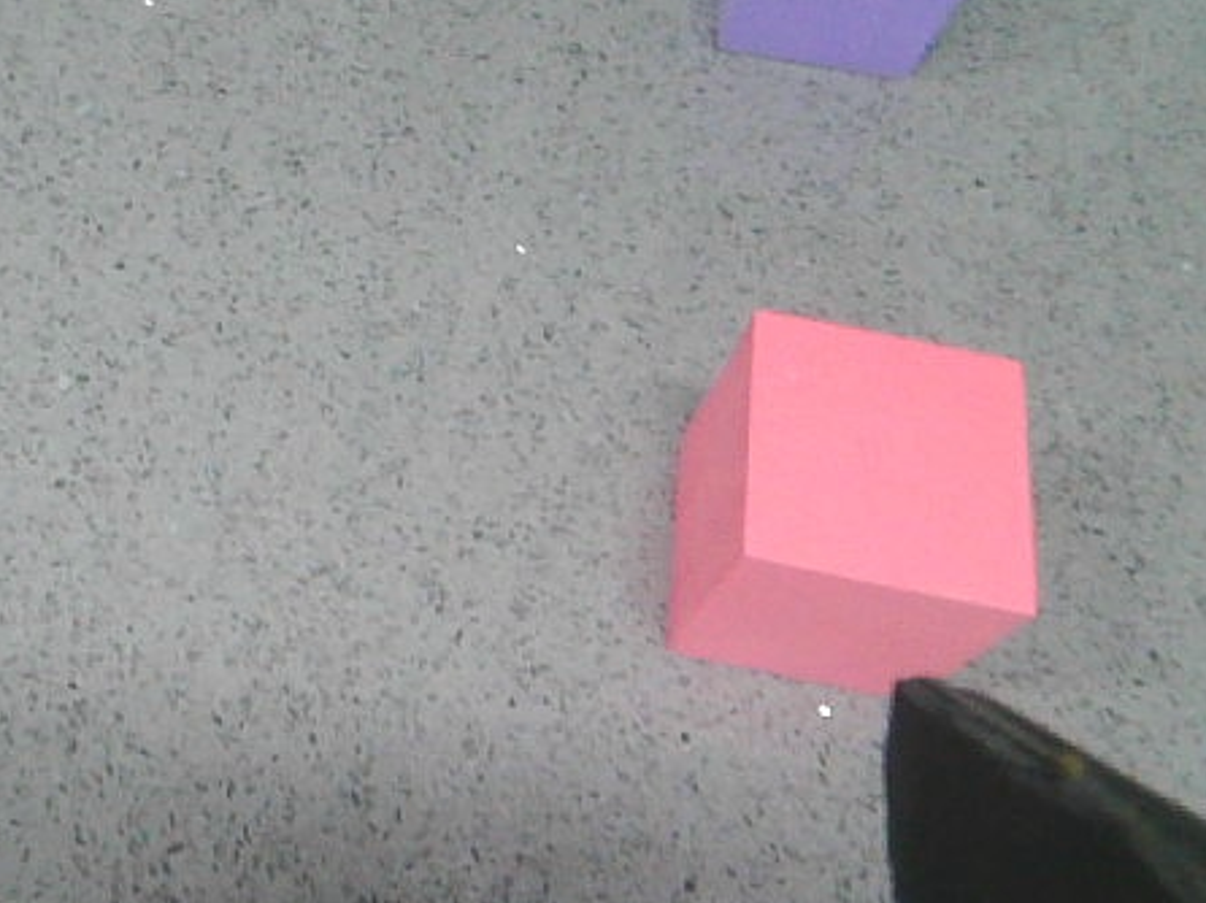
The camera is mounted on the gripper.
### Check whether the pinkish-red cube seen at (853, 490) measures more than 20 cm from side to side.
No.

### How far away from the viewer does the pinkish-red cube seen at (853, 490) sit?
About 275 mm.

